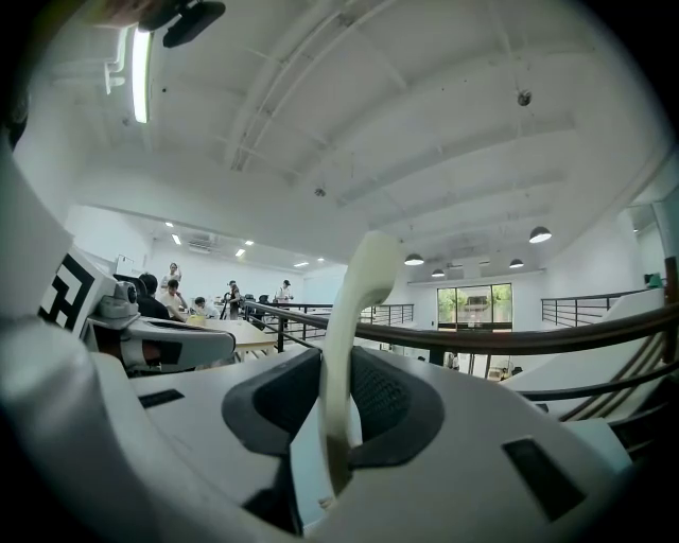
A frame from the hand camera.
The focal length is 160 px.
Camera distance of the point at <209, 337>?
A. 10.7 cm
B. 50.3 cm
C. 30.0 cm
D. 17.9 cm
A
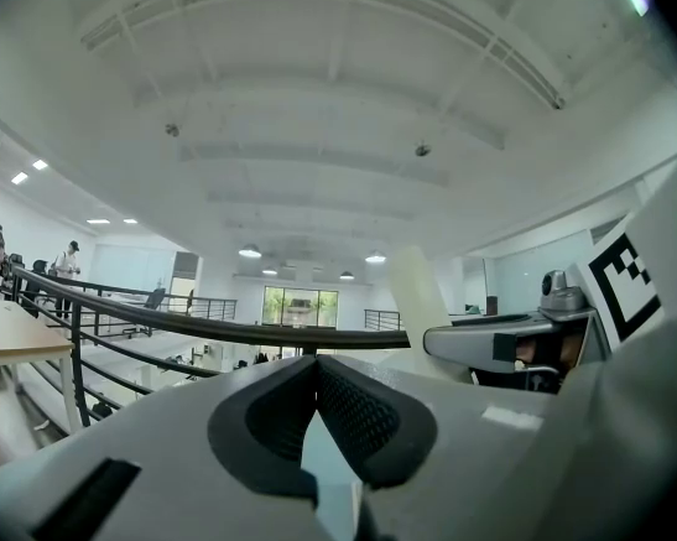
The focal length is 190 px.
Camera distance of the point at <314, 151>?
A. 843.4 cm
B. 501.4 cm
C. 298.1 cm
C
